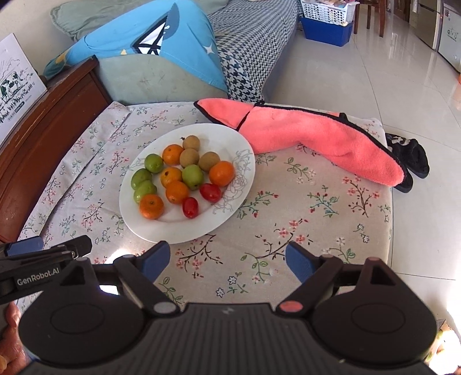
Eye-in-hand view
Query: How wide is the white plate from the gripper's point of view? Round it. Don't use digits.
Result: twenty centimetres
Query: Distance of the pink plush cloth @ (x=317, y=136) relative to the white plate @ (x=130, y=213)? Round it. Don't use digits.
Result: twenty-seven centimetres
